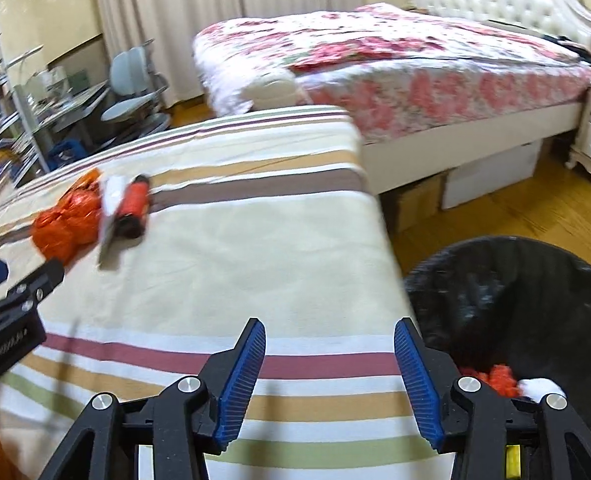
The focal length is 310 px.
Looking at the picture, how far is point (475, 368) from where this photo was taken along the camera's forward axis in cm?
26.2

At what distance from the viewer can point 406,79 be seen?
635 mm

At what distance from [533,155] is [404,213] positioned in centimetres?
81.2

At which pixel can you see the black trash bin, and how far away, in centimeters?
[579,307], 20.6 centimeters

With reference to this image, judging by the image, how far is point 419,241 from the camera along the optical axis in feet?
3.344

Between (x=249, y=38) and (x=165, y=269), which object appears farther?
(x=249, y=38)

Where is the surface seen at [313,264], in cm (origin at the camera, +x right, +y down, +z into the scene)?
(1.1, 1.4, 17.9)

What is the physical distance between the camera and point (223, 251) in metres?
0.197

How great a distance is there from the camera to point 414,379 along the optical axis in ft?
0.280

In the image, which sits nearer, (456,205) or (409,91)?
(409,91)

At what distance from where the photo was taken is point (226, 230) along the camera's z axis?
21.1 centimetres

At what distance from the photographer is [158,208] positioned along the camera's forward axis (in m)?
0.249

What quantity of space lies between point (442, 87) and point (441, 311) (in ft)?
2.270

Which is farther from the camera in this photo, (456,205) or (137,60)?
(137,60)

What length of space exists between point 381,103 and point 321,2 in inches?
103.59

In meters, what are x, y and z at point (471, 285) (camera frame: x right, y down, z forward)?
(0.167, 0.043, 0.257)

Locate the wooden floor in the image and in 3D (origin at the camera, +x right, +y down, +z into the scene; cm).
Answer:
[544,217], at (105.0, -10.7, 99.0)

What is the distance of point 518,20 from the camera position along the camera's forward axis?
1271 millimetres

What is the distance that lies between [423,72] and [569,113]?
3.568 feet
